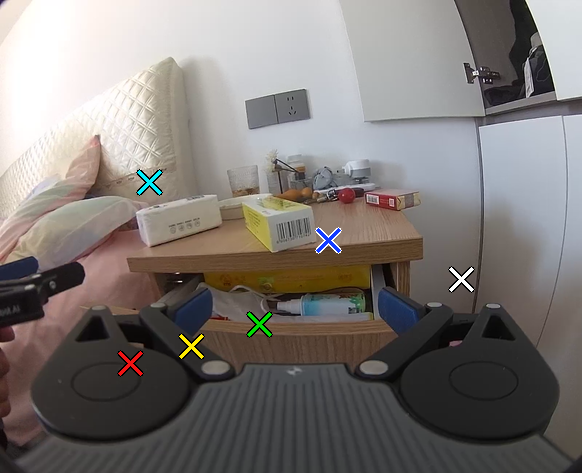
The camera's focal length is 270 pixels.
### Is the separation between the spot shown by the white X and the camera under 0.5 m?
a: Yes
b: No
b: No

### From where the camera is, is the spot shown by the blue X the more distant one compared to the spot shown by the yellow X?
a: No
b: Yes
b: Yes

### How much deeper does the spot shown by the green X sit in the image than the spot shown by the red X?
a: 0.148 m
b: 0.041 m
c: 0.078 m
a: 0.148 m

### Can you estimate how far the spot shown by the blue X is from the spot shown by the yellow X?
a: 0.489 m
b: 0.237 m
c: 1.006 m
b: 0.237 m

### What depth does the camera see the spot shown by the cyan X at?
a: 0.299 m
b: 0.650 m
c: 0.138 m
b: 0.650 m

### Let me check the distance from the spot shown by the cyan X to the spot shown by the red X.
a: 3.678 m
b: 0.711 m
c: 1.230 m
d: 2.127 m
b: 0.711 m

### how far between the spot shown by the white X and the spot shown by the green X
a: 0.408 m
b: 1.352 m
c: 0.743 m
c: 0.743 m

